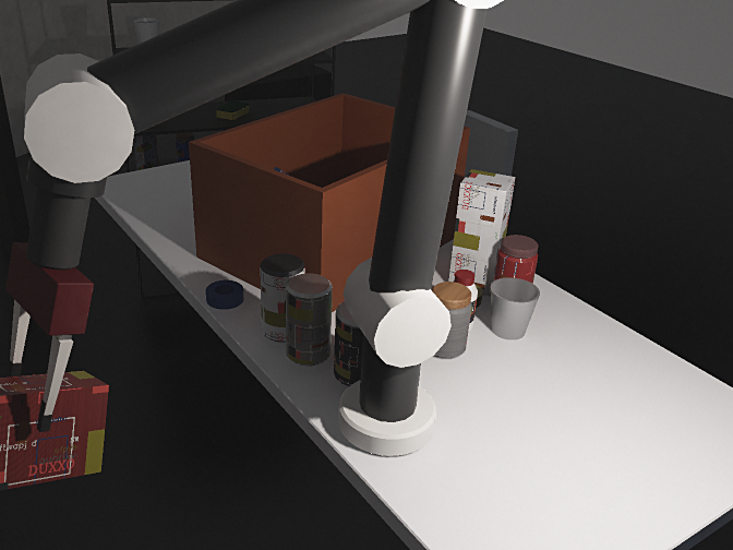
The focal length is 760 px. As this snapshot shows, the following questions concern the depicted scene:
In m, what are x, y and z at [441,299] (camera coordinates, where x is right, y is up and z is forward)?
(0.106, -0.035, 1.085)

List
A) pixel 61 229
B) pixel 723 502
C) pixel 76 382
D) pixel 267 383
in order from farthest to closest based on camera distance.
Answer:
1. pixel 267 383
2. pixel 723 502
3. pixel 76 382
4. pixel 61 229

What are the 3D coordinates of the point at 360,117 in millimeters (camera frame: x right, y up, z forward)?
(-12, 313, 1507)

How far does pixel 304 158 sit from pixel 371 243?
32.5cm

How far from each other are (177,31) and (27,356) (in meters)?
2.018

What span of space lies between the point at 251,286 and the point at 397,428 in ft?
1.473

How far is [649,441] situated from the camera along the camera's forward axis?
3.279 ft

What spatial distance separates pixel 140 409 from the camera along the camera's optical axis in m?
2.219

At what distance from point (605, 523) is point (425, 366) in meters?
0.336

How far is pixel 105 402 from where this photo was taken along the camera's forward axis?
2.721 ft

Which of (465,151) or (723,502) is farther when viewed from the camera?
(465,151)

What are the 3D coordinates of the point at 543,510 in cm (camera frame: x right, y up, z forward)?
(20.4, -27.1, 88.6)

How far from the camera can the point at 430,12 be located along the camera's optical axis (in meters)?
0.721

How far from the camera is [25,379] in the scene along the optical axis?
31.82 inches

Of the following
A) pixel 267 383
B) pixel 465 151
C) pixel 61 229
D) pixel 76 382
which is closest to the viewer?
pixel 61 229

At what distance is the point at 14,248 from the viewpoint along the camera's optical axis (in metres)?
0.769

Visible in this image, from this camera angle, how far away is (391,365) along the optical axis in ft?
2.971

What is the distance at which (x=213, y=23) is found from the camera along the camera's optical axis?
26.94 inches

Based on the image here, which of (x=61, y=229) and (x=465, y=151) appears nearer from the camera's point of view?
(x=61, y=229)

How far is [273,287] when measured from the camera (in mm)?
1095

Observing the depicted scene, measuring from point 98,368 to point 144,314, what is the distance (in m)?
0.327

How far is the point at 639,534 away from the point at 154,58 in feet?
2.360

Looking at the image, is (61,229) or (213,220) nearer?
(61,229)
